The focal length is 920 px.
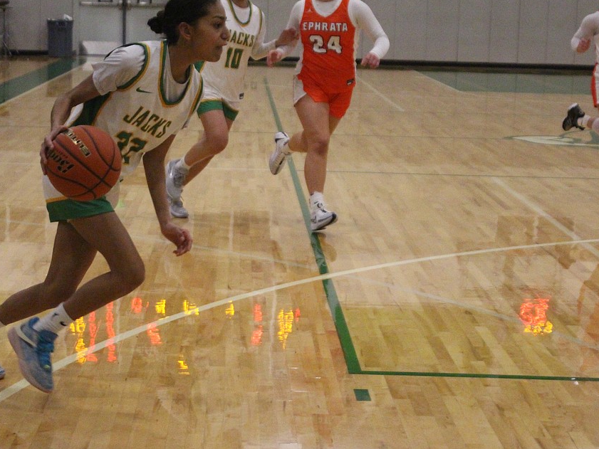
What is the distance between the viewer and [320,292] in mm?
4565

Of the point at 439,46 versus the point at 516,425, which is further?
the point at 439,46

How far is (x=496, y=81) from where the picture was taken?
17.2 metres

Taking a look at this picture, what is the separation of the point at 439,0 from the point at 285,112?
9.34m

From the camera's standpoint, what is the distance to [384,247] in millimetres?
5492

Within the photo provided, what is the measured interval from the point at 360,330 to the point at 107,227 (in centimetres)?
148

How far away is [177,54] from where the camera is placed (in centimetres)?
308

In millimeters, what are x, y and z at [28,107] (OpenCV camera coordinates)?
(-3281, -1426, 11057)

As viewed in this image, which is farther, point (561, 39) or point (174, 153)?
point (561, 39)

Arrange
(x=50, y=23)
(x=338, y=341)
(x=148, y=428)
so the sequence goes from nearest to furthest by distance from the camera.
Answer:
(x=148, y=428) < (x=338, y=341) < (x=50, y=23)

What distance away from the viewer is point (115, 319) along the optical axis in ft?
13.2

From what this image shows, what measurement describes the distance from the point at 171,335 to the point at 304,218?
2391 mm

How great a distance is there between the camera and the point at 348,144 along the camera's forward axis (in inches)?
366

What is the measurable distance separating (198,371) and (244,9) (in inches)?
117

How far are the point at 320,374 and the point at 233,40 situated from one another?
2856mm

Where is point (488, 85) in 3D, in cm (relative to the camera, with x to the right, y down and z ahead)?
(332, -246, 1644)

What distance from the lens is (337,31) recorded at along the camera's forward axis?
5.85 meters

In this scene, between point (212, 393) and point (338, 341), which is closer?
point (212, 393)

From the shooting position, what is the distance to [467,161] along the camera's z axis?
860 centimetres

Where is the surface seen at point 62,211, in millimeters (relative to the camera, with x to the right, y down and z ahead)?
(-768, -42, 2958)

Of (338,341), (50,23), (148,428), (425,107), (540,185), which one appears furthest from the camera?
(50,23)

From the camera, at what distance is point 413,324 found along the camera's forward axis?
4170 millimetres

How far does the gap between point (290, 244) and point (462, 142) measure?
15.4 feet
